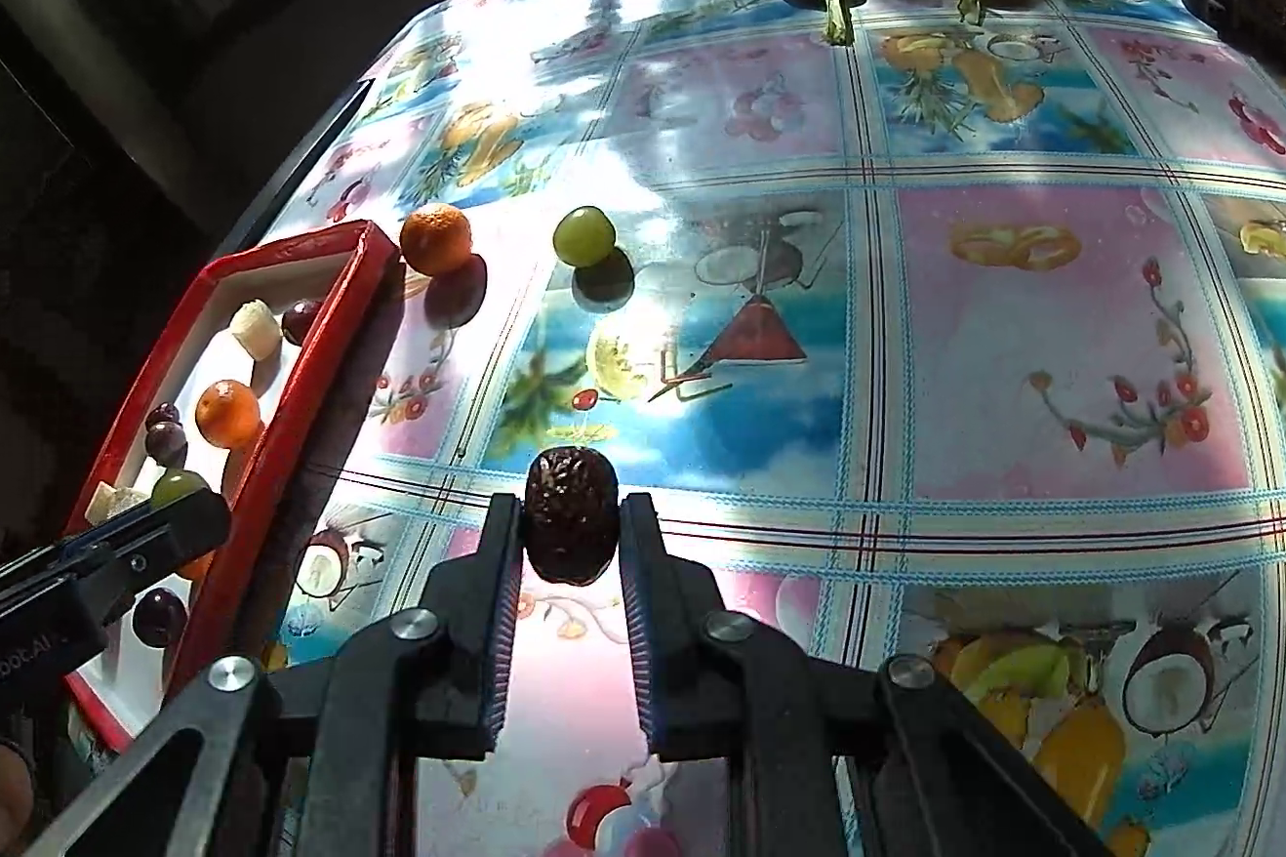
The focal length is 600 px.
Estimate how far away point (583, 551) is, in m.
0.118
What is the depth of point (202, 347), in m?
0.380
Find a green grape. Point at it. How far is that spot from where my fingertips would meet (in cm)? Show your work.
Where the fingertips would meet: at (570, 528), depth: about 12.9 cm
Green grape: at (585, 236), depth: about 23.7 cm
Forward = object depth - fingertip depth = 23.7 - 12.9 = 10.8 cm
Right of the fingertips: about 0.7 cm
Down from the fingertips: about -8.7 cm
Straight-line distance = sqrt(forward^2 + right^2 + down^2) = sqrt(10.8^2 + 0.7^2 + (-8.7)^2) = 13.9 cm
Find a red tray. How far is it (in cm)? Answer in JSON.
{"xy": [195, 320], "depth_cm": 38.7}
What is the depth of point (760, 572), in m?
0.152
